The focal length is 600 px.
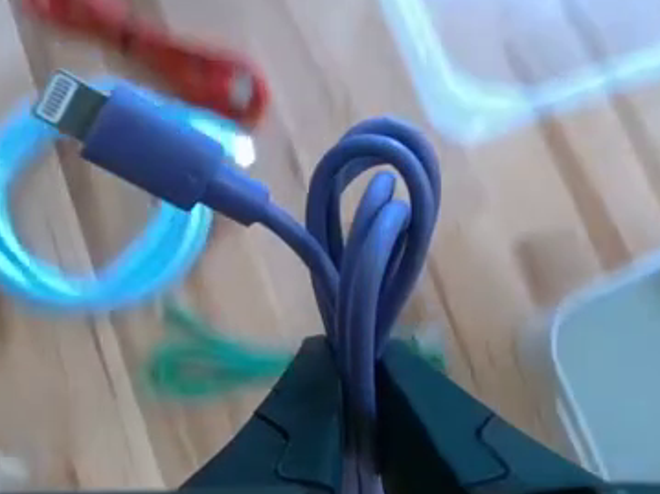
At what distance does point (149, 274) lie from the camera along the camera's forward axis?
0.317 metres

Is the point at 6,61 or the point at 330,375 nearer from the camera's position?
the point at 330,375

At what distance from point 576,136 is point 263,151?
0.588 feet

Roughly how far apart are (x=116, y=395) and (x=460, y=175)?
229mm

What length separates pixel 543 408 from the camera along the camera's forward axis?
320 millimetres

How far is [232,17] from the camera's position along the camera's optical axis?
362mm

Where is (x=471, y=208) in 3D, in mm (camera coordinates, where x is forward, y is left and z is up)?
(341, -79, 22)

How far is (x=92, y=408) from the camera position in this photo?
1.060 ft

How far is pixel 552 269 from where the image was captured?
0.335 metres

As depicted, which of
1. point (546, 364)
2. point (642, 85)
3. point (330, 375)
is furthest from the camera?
point (642, 85)

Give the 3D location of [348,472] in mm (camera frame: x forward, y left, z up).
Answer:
(90, -3, -34)

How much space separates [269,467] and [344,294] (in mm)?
32

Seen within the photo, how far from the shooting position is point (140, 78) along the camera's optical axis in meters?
0.355

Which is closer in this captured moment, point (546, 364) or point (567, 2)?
point (546, 364)

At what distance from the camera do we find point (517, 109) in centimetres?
35.0

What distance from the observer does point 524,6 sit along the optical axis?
360 millimetres

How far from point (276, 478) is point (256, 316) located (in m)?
0.274

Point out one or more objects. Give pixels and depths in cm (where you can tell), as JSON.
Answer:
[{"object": "doubled-over bend", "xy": [353, 342], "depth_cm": 8.8}, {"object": "flat plug", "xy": [74, 107]}, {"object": "purple cable", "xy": [353, 230]}]
